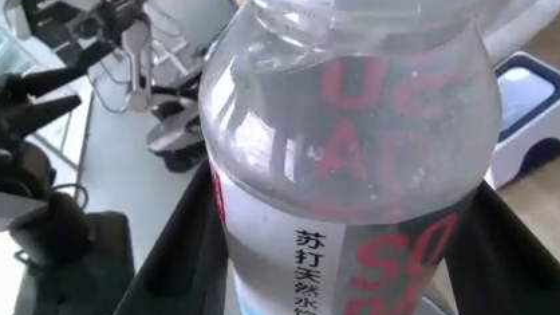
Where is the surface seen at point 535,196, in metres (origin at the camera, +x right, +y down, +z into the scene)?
(0.236, 0.036, 0.395)

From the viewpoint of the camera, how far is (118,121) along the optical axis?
9.801ft

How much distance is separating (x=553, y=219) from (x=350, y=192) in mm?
377

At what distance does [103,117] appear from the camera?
3190 mm

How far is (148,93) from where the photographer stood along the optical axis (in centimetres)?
203.6

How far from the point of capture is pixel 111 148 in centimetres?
274.8

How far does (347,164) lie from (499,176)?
39.5 cm

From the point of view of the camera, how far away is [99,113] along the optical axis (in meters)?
3.283

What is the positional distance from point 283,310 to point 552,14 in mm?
532

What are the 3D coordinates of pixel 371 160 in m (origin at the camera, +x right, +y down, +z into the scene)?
(0.015, 0.000, 0.073)

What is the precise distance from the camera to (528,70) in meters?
0.425

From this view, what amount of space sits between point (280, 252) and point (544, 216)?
0.371 m

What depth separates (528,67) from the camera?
1.400 feet

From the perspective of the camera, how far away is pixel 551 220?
1.221 feet

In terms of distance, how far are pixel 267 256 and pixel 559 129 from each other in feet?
1.335

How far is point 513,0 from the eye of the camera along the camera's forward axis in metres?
0.576

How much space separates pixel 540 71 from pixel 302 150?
0.428 m

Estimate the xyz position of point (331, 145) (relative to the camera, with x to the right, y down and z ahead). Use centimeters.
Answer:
(0.9, -0.2, 7.3)
